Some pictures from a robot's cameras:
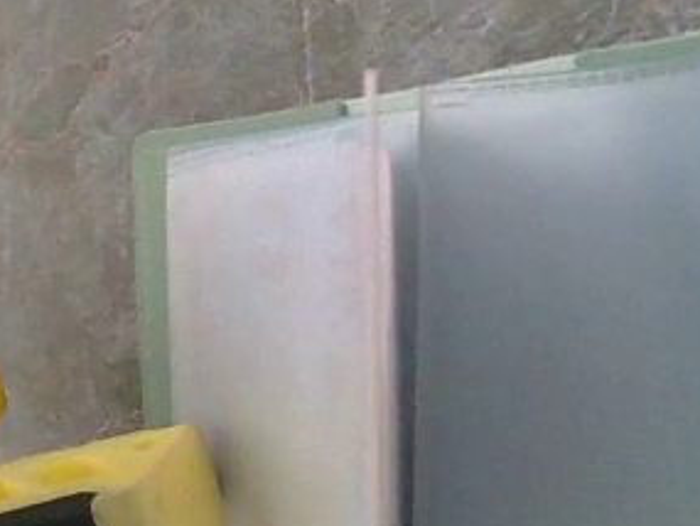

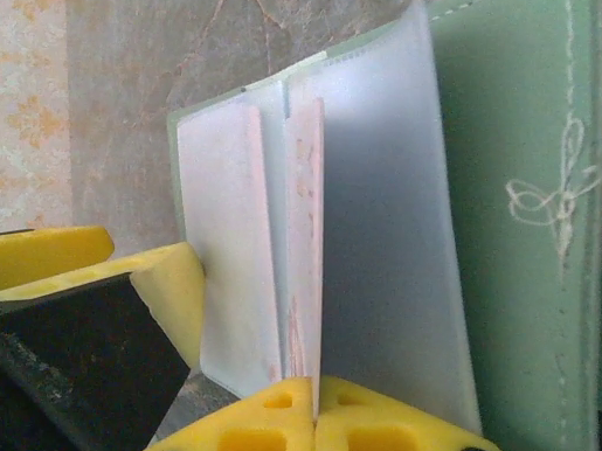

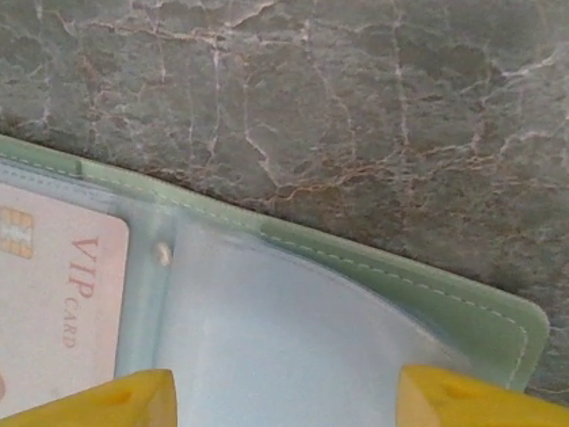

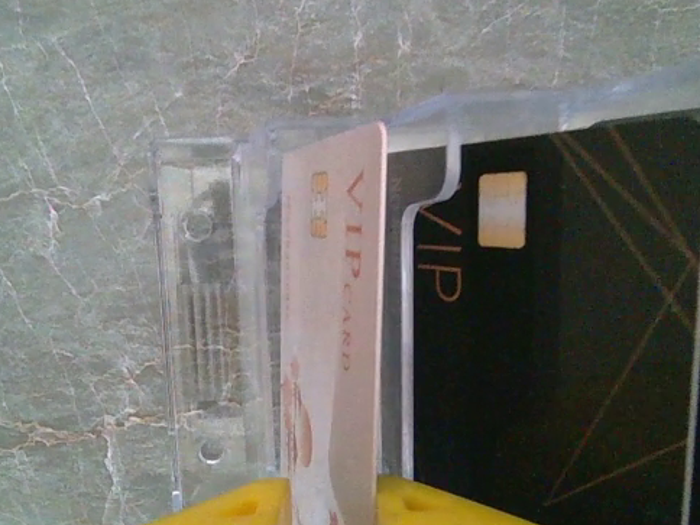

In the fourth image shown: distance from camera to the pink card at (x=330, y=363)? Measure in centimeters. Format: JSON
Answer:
{"answer_cm": 9.0}
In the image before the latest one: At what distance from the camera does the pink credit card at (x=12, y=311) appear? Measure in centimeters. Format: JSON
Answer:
{"answer_cm": 14.0}
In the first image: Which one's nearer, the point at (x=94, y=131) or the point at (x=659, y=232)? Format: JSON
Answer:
{"answer": "point at (x=659, y=232)"}
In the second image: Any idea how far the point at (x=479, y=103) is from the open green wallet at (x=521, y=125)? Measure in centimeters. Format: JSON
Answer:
{"answer_cm": 0.9}
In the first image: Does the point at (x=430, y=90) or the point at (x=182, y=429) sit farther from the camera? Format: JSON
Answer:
{"answer": "point at (x=182, y=429)"}
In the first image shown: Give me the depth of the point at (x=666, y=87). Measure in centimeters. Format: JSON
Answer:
{"answer_cm": 9.6}
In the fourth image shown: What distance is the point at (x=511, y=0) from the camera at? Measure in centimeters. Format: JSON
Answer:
{"answer_cm": 15.3}
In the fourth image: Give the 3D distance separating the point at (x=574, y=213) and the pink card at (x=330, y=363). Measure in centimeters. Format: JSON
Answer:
{"answer_cm": 4.2}
